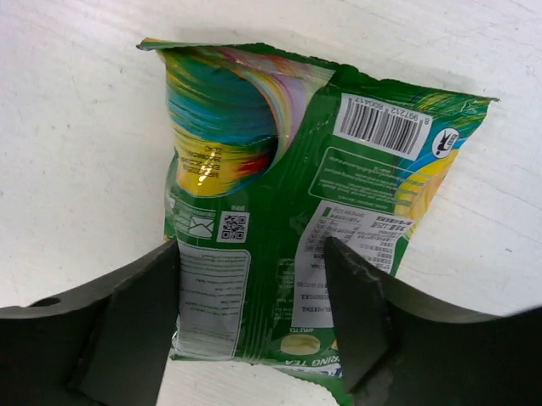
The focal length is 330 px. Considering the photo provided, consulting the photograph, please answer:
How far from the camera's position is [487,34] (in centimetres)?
13.4

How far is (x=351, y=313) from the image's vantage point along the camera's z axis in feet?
0.335

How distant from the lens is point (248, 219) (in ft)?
0.399

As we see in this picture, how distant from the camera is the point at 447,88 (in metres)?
0.140

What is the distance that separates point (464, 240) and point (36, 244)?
22.5cm

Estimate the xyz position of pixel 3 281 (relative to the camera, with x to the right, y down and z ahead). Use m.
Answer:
(-0.158, 0.047, 0.194)

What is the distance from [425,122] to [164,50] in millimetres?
96

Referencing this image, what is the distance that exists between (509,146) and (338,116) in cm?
8.4

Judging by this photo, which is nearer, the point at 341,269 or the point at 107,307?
the point at 107,307

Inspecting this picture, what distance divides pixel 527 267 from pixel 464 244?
0.104 feet

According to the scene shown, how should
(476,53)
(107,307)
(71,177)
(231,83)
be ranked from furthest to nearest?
(71,177), (476,53), (231,83), (107,307)

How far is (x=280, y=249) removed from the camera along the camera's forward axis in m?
0.127

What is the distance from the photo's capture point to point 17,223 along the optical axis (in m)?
0.183

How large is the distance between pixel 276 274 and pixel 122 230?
0.094 meters

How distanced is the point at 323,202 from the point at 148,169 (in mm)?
92

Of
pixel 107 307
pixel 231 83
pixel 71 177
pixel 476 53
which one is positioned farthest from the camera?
pixel 71 177

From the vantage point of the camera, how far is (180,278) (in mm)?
129

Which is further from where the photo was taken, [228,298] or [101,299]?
[228,298]

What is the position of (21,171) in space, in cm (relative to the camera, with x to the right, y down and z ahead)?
(-13.2, -1.6, 17.4)

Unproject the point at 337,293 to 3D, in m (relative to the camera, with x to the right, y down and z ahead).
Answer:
(0.025, 0.034, 0.123)

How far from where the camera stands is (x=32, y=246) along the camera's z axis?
186 mm

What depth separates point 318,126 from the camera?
11.7 cm

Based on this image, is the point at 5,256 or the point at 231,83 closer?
the point at 231,83
